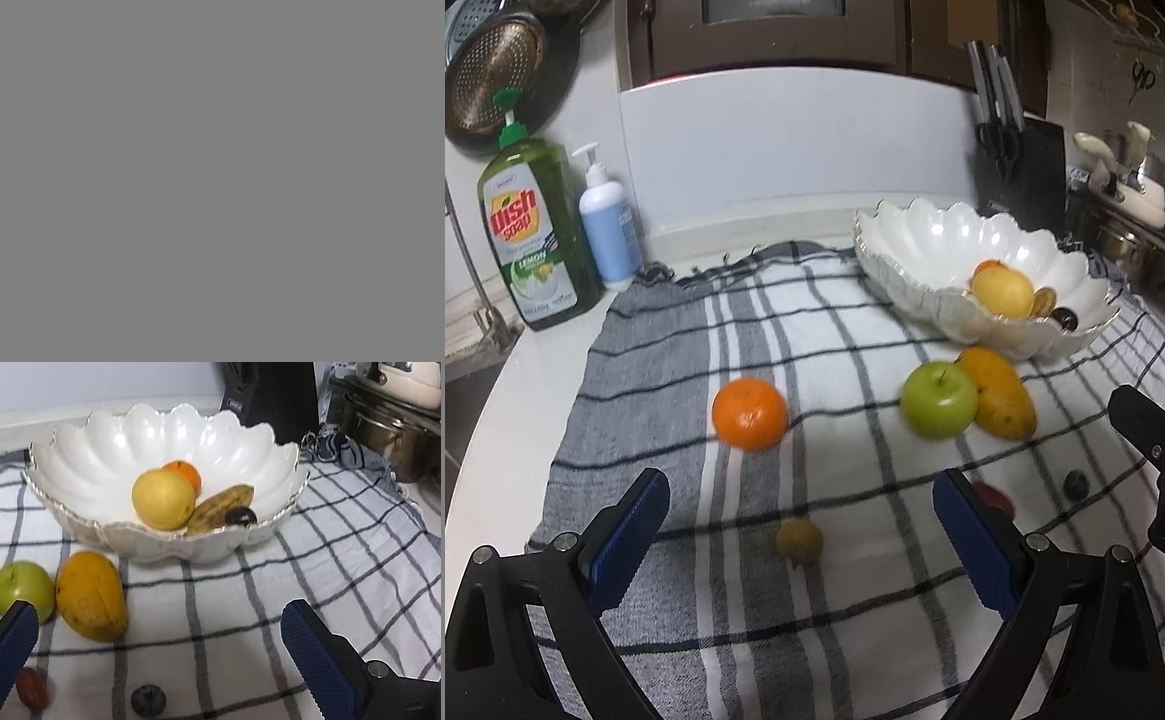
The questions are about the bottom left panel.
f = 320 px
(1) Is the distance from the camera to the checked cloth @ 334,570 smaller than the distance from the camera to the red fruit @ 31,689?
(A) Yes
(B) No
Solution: B
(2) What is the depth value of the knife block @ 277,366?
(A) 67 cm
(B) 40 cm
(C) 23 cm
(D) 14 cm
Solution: B
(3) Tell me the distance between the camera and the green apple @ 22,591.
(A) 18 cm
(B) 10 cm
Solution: A
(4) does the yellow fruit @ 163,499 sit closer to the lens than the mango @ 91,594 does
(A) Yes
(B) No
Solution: B
